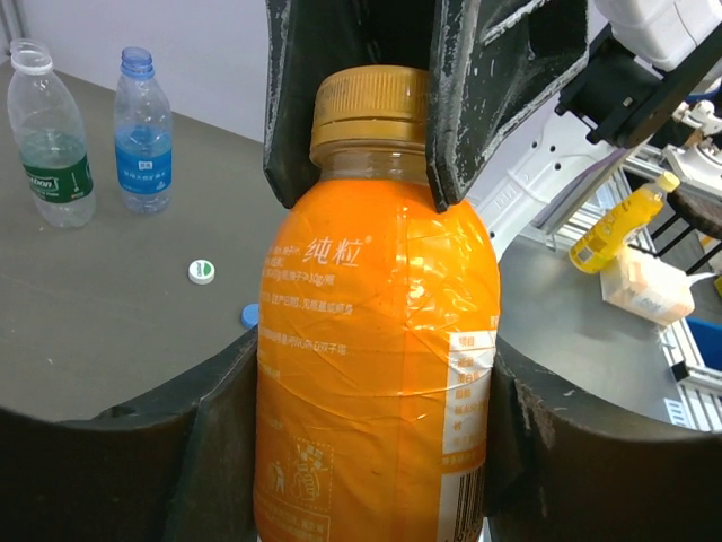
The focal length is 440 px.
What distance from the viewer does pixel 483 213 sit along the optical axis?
1.684ft

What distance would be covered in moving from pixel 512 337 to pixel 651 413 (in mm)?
250

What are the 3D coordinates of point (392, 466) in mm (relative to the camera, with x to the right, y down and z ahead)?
(5, 40, 90)

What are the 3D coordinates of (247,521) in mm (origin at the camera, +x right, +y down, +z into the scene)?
(-27, 56, 99)

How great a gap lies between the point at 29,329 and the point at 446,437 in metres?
0.540

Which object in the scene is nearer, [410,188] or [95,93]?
[410,188]

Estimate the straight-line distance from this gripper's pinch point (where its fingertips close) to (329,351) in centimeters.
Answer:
5.8

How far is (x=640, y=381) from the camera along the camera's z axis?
0.724 m

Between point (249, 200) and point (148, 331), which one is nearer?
point (148, 331)

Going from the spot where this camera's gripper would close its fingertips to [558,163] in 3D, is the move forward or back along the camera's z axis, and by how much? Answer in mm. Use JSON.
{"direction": "forward", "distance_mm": 307}

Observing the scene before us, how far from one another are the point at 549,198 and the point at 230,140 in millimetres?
542

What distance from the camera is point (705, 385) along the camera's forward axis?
2.427ft

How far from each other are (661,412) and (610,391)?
0.310ft

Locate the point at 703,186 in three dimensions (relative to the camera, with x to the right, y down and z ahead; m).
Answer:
(0.928, -0.234, 1.202)

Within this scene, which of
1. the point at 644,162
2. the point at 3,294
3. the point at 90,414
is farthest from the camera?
the point at 644,162

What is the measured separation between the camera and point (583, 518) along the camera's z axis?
2.36 inches

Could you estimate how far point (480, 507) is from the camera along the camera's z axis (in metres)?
0.101

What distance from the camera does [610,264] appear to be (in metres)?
0.821

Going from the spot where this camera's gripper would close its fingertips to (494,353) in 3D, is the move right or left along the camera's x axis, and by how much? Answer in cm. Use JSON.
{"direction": "right", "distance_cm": 3.0}

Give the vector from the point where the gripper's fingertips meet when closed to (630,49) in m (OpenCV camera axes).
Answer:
(0.232, -0.216, 0.236)

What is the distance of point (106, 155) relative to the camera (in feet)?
2.146

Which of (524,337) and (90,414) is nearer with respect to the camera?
(90,414)

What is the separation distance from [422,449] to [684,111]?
1385mm

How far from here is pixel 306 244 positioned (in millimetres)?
99

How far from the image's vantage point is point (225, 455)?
8.4 centimetres

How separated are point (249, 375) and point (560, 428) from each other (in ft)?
0.219

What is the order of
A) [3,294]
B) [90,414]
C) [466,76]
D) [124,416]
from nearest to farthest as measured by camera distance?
1. [124,416]
2. [466,76]
3. [90,414]
4. [3,294]
